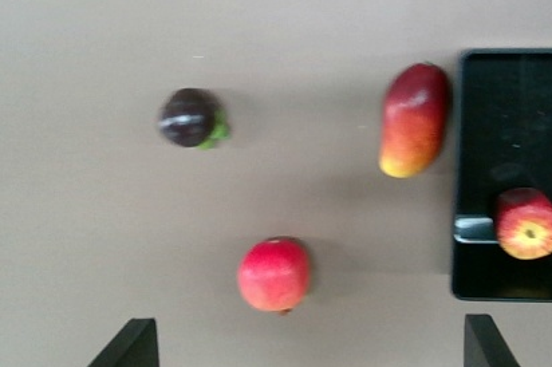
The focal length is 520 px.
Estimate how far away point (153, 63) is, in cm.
56.9
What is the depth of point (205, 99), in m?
0.546
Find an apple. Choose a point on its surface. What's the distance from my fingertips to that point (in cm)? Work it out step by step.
Where the fingertips would meet: pixel (314, 327), depth ≈ 16.4 cm
Apple: pixel (528, 225), depth ≈ 51.4 cm
Forward = object depth - fingertip depth = 51.4 - 16.4 = 35.0 cm
Right of the fingertips ≈ 19.0 cm
Down from the fingertips ≈ 3.1 cm
Straight-line distance = sqrt(forward^2 + right^2 + down^2) = sqrt(35.0^2 + 19.0^2 + 3.1^2) = 39.9 cm
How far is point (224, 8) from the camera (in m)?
0.545
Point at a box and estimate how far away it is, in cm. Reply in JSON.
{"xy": [547, 119], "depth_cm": 54.7}
